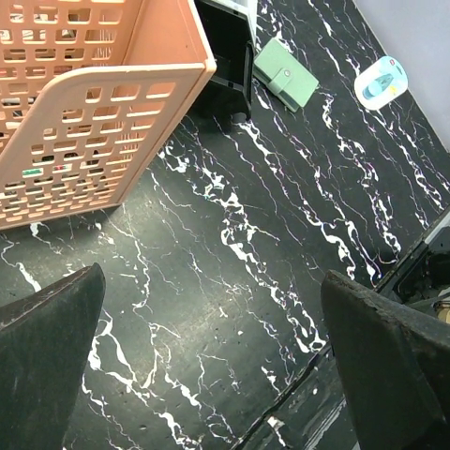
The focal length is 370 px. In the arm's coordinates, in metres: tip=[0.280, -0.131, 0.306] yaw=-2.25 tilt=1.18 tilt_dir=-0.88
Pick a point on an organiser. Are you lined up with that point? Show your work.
Organiser: at (62, 103)
Where the gripper would land if lowered vertically: (98, 305)
Error right in the picture ≈ -0.062 m
Error up in the picture ≈ 0.088 m
Picture right, in the arm's axes = (cos(yaw), sin(yaw)) = (cos(-2.25), sin(-2.25)) = (-0.628, -0.778)
Picture up, in the arm's axes = (-sin(yaw), cos(yaw)) = (0.778, -0.628)
Move = error right · picture right + error up · picture up = -0.062 · (-0.628, -0.778) + 0.088 · (0.778, -0.628) = (0.107, -0.007) m
Target = tip + move = (0.280, -0.131) + (0.107, -0.007) = (0.387, -0.138) m
Length of the move = √(0.107² + (-0.007)²) = 0.107 m
Lined up (within 0.02 m)? 0.107 ≥ 0.02, so no
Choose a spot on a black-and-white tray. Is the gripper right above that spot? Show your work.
Black-and-white tray: at (226, 56)
Where the gripper would land if lowered vertically: (98, 305)
Error right in the picture ≈ 0.137 m
Error up in the picture ≈ 0.345 m
Picture right, in the arm's axes = (cos(yaw), sin(yaw)) = (cos(-2.25), sin(-2.25)) = (-0.628, -0.778)
Picture up, in the arm's axes = (-sin(yaw), cos(yaw)) = (0.778, -0.628)
Move = error right · picture right + error up · picture up = 0.137 · (-0.628, -0.778) + 0.345 · (0.778, -0.628) = (0.182, -0.323) m
Target = tip + move = (0.280, -0.131) + (0.182, -0.323) = (0.462, -0.454) m
Length of the move = √(0.182² + (-0.323)²) = 0.371 m
Lined up (within 0.02 m)? 0.371 ≥ 0.02, so no
